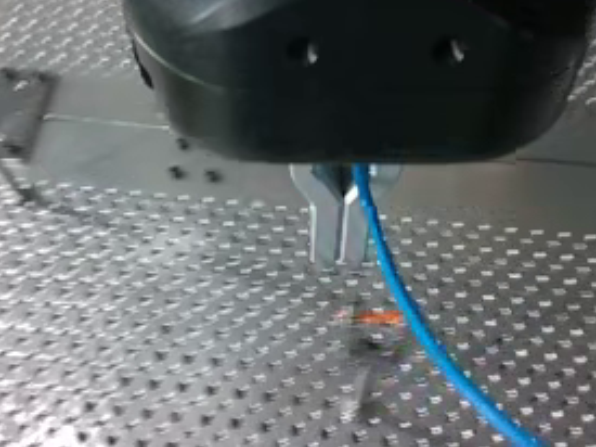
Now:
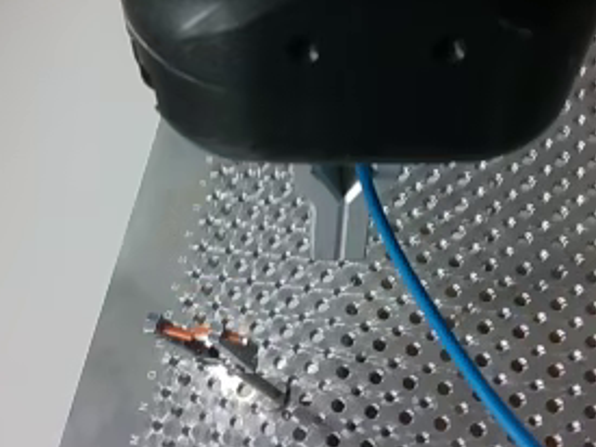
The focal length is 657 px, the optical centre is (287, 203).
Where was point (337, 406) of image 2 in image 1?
out of view
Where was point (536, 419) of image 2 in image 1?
out of view
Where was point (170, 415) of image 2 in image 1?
out of view
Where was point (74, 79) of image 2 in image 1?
out of view
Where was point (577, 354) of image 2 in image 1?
out of view
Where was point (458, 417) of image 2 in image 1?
out of view
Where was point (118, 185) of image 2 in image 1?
out of view
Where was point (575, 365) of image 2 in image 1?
out of view
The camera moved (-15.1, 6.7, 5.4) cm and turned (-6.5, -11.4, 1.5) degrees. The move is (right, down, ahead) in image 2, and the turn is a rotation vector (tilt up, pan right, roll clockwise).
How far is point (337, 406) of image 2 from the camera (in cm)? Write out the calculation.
Match in image 1: out of view, so can't triangulate
Depth ~ 40.6 cm
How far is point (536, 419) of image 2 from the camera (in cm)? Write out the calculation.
Match in image 1: out of view, so can't triangulate
Depth ~ 37.5 cm
